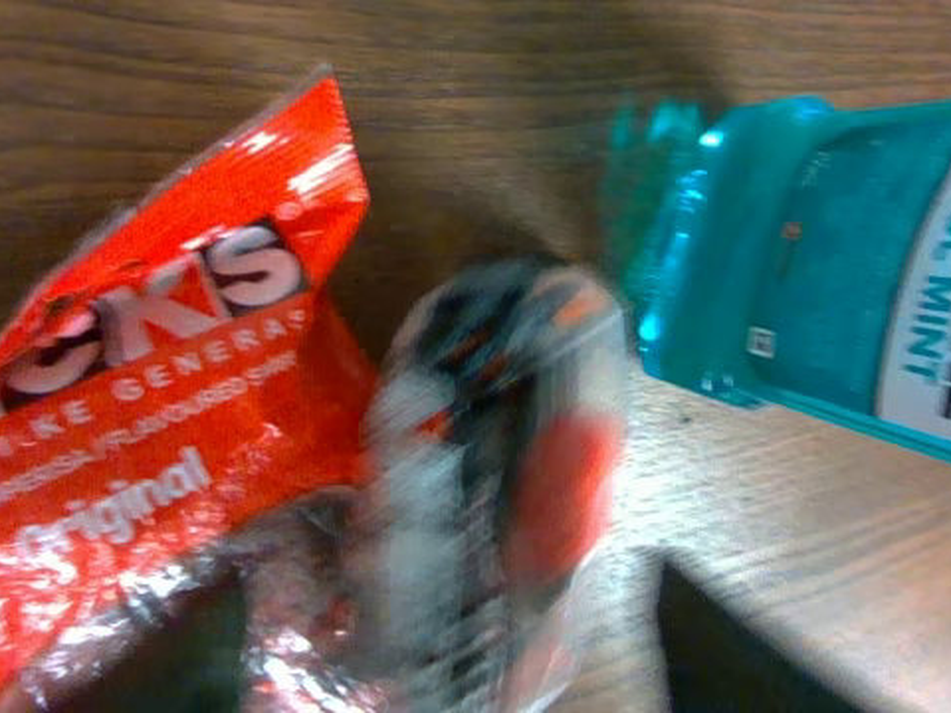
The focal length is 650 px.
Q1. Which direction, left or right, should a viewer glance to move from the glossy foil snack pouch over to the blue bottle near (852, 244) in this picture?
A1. Right

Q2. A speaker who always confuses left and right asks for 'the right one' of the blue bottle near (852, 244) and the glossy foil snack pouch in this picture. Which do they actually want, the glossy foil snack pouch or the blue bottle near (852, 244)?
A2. The glossy foil snack pouch

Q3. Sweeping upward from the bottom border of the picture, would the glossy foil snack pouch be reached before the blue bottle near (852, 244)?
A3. Yes

